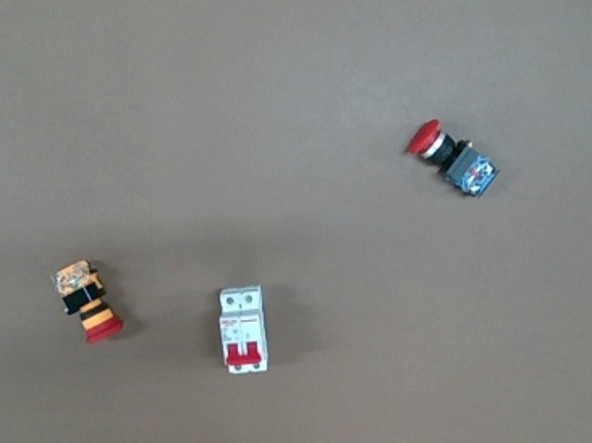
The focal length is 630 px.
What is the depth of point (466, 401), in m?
0.633
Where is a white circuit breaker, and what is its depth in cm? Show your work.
Position in the image: (243, 337)
Edges: (238, 289), (247, 371)
Span in pixels = √((247 − 238)² + (371 − 289)²) = 82 px
Actual span ≈ 7.5 cm
Depth = focal length × actual span / span in pixels = 630 × 7.5 / 82 = 57.6 cm
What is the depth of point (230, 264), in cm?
61.5
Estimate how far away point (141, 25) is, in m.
0.585
